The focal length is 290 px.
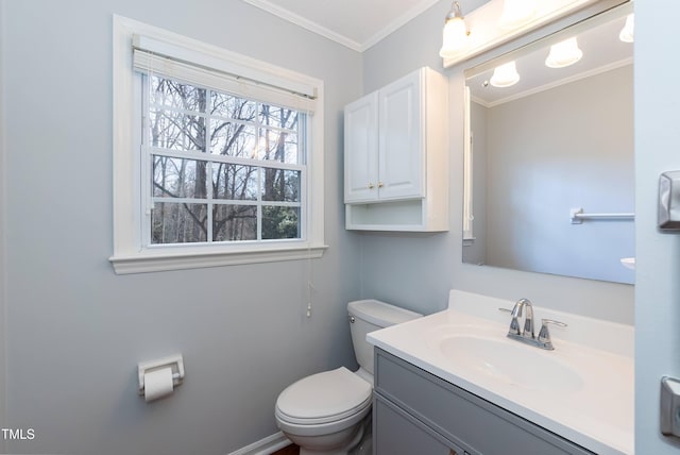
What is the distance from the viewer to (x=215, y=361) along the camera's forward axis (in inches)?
58.2

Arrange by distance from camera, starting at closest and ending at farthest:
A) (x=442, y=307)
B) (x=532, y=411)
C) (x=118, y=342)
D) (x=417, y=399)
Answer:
(x=532, y=411), (x=417, y=399), (x=118, y=342), (x=442, y=307)

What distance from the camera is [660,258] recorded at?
0.40m

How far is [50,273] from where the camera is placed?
113 cm

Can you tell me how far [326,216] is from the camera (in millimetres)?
1867

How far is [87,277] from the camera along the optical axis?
47.1 inches

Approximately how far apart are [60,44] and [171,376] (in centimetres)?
142

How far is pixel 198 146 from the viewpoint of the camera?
148 centimetres

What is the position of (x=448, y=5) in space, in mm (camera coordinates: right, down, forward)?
(545, -1109, 1463)

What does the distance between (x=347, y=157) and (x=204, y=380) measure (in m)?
1.43

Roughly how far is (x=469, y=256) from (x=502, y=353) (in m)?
0.45

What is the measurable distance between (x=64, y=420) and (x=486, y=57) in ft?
7.68

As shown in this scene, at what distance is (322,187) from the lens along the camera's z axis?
1.82 metres

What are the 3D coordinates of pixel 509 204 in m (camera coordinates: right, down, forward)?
(0.75, -0.10, 1.30)

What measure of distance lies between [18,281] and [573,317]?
2.06 metres

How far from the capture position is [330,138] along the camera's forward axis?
1.87 m

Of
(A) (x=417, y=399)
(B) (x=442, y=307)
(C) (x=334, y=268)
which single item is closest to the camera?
(A) (x=417, y=399)

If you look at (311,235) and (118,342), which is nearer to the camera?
(118,342)

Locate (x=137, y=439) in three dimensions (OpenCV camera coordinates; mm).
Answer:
(-893, 935, 1289)

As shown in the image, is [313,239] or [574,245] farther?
[313,239]

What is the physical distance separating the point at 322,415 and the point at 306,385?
234 millimetres

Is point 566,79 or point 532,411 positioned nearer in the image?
point 532,411

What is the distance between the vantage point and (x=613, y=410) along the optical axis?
0.71 m
